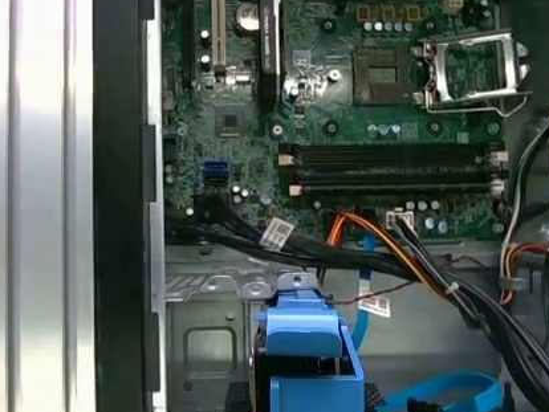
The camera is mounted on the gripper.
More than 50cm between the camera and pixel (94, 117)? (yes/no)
no

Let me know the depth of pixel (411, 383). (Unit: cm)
38.8cm

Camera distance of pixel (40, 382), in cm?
37.4cm

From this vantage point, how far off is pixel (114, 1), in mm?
210mm

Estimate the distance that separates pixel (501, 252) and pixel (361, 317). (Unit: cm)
12.1cm

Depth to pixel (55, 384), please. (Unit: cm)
37.5cm

